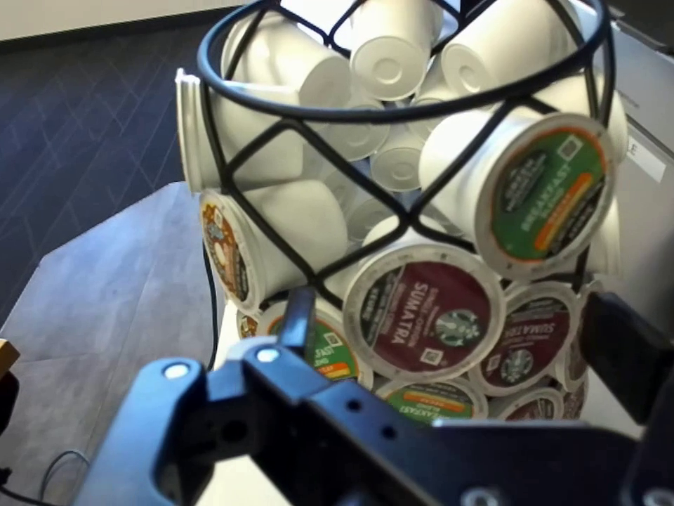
more distant of the green Breakfast Blend pod seen at column 545, row 197 / point column 383, row 481:
The green Breakfast Blend pod seen at column 545, row 197
range to the maroon Sumatra coffee pod seen at column 425, row 317:
16.1 centimeters
point column 269, row 65 z-depth:
22.7 centimeters
depth at point column 140, row 124:
281.5 centimeters
depth gap point column 74, row 330 vs point column 587, row 31:
151.9 centimeters
depth reading for point column 429, row 96:
25.4 centimeters
